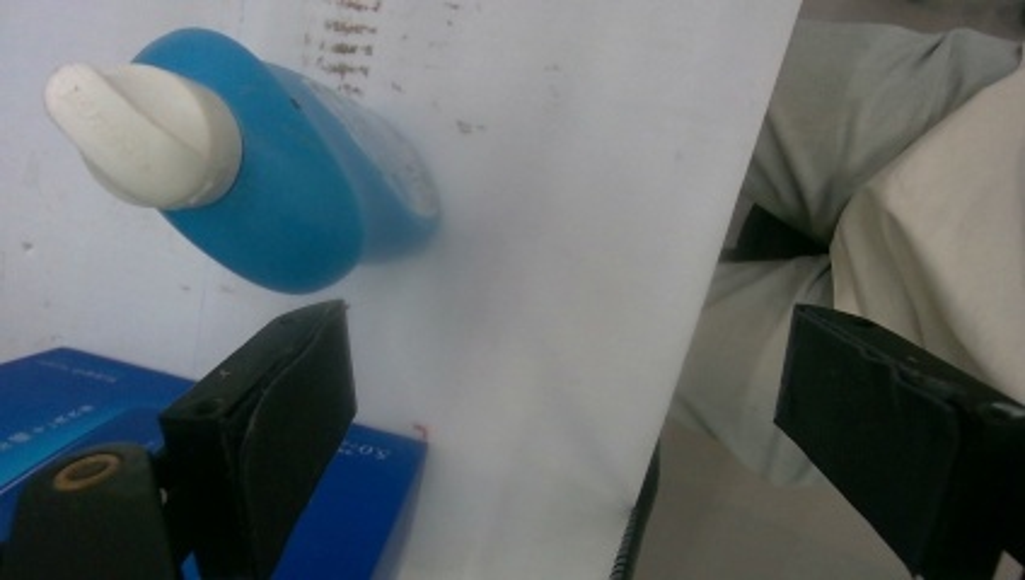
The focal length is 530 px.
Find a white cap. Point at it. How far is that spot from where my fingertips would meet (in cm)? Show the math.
Where the fingertips would meet: at (557, 325), depth ≈ 11.4 cm
White cap: at (151, 126), depth ≈ 11.6 cm
Forward = object depth - fingertip depth = 11.6 - 11.4 = 0.2 cm
Right of the fingertips ≈ -9.0 cm
Down from the fingertips ≈ -4.4 cm
Distance = √(forward² + right² + down²) = √(0.2² + (-9.0)² + (-4.4)²) = 10.0 cm
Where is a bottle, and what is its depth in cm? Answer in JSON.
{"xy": [223, 141], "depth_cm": 12.6}
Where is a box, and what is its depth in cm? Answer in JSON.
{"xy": [80, 399], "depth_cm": 28.0}
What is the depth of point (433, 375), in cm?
32.6
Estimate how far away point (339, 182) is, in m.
0.16
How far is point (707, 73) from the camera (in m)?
0.29
